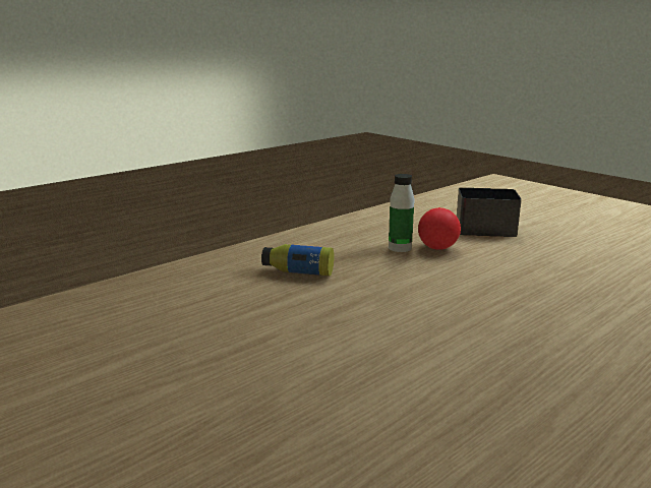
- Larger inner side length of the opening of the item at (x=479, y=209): 10.7 centimetres
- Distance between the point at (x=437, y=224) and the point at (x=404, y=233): 6.0 centimetres
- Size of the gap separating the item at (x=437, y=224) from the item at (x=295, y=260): 17.7 centimetres
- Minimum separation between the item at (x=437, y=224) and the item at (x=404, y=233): 0.9 centimetres
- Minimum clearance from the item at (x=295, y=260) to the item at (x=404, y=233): 13.8 centimetres
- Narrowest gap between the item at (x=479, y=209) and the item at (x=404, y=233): 12.4 centimetres
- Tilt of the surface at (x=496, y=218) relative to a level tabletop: 90°
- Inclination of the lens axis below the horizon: 20°
